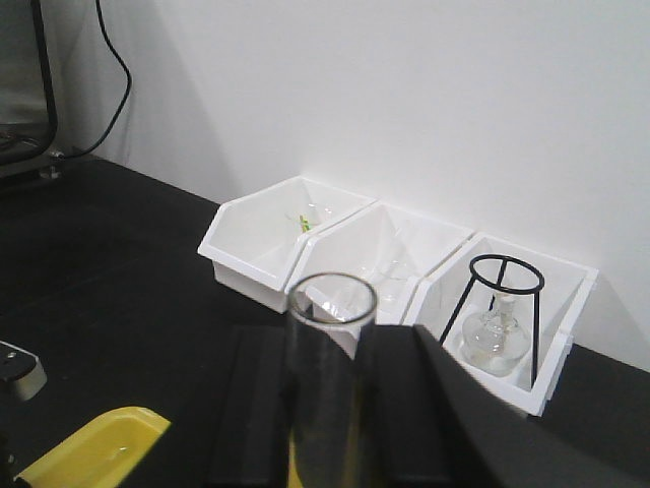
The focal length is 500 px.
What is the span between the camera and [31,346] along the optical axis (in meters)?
0.589

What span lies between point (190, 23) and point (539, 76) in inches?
23.79

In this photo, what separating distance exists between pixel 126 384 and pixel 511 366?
43.0 cm

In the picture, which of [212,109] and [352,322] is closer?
[352,322]

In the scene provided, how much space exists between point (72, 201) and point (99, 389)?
0.536 metres

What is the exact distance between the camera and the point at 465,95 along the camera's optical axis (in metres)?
0.652

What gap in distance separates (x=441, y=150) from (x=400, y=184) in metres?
0.083

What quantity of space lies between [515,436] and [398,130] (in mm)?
675

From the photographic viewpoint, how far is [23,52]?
0.928 metres

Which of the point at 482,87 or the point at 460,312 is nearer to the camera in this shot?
the point at 460,312

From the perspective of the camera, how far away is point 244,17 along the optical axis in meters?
0.822

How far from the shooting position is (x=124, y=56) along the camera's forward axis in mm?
1022

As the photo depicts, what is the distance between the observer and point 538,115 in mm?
610

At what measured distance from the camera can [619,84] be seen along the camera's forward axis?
0.554m

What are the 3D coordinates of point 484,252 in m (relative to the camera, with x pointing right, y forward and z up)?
(0.214, 0.666, -0.033)

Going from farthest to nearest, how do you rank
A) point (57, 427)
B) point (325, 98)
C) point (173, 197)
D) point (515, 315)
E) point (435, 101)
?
point (173, 197) > point (325, 98) > point (435, 101) > point (515, 315) > point (57, 427)

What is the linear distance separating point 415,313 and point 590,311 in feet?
0.850

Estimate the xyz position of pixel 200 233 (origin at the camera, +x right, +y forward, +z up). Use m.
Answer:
(-0.217, 0.880, -0.010)

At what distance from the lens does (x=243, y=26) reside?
82.9cm

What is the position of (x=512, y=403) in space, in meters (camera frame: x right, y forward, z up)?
(0.179, 0.479, -0.167)

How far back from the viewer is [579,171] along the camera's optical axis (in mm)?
602

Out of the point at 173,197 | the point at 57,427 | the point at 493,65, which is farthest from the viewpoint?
the point at 173,197

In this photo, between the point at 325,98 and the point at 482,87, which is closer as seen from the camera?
the point at 482,87
